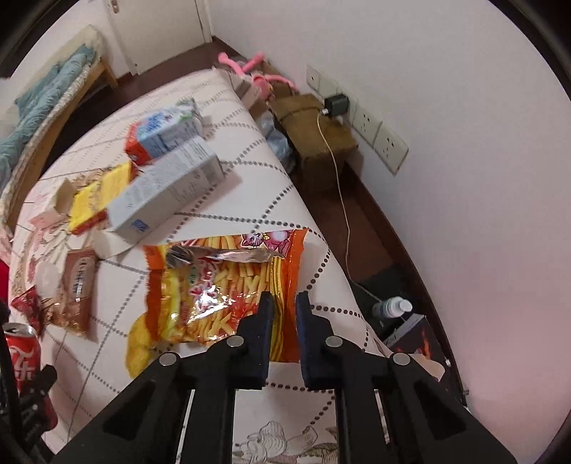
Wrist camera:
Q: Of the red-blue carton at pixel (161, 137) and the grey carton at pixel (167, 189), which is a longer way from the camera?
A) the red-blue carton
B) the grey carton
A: A)
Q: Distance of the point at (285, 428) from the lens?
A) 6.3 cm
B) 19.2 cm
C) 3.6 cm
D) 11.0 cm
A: D)
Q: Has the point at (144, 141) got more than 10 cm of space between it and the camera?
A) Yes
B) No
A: A)
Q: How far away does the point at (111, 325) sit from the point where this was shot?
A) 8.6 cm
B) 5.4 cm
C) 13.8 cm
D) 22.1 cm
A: C)
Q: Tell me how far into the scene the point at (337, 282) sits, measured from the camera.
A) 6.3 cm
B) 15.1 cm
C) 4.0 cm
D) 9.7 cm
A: B)
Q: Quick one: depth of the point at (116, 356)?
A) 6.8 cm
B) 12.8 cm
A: B)
